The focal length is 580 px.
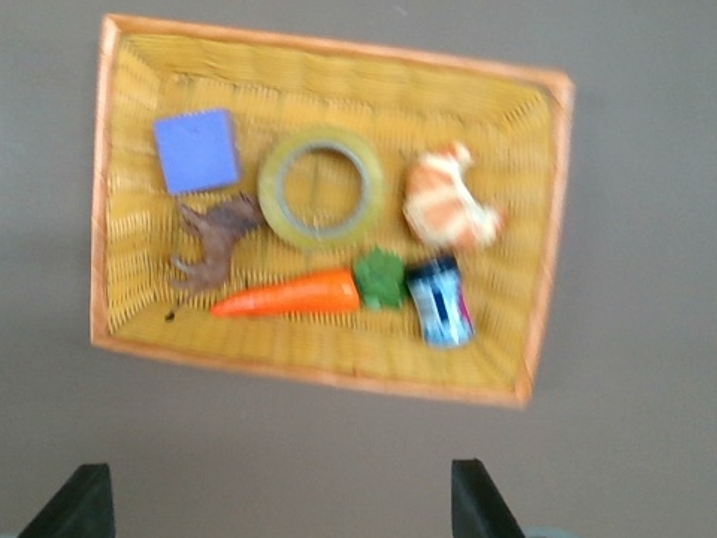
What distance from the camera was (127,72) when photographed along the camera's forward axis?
0.477 metres

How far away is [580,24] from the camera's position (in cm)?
53.7

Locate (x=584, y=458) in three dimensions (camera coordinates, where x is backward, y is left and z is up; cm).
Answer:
(-58.9, -22.4, -18.8)

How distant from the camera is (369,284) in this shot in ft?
1.719

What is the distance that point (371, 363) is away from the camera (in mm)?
530

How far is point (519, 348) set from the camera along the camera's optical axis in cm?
53.0

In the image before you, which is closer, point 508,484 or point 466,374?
point 466,374

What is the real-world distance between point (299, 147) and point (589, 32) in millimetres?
287

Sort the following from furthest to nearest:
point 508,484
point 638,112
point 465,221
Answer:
point 508,484
point 638,112
point 465,221

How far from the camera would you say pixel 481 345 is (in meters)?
0.565

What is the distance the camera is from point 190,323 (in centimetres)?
53.1

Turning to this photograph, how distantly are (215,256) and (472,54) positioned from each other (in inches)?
11.88

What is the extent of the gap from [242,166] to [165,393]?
0.767 feet

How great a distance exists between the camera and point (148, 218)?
53.0cm

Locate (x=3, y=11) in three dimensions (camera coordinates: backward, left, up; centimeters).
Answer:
(-50.7, 32.9, 23.9)

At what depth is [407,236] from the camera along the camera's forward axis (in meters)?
0.553

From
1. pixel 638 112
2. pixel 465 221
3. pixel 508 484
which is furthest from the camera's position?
pixel 508 484

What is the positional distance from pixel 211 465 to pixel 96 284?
8.45 inches

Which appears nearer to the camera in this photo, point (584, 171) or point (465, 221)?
point (465, 221)

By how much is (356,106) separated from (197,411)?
0.330 meters

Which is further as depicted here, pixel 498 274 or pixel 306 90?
pixel 498 274

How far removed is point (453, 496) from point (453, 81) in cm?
41.0

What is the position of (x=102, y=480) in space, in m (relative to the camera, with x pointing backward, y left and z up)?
(-0.140, 0.064, -0.053)
